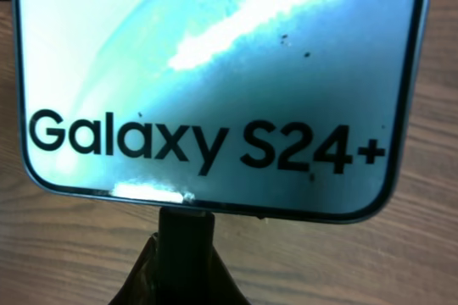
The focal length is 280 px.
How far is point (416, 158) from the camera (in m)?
0.197
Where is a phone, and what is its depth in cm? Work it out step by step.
Location: (217, 106)
Endpoints: (19, 111), (408, 111)
Apparent span = 408 - 19 = 389 px
Real span ~ 7.4 cm
Distance from the camera = focal length * real span / apparent span = 280 * 7.4 / 389 = 5.3 cm
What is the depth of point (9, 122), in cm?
27.6
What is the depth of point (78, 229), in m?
0.247
